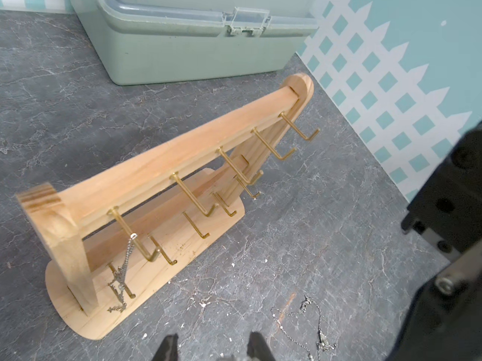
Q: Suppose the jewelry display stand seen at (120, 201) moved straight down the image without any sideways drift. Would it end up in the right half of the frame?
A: no
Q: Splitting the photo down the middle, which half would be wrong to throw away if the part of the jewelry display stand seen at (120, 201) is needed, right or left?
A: left
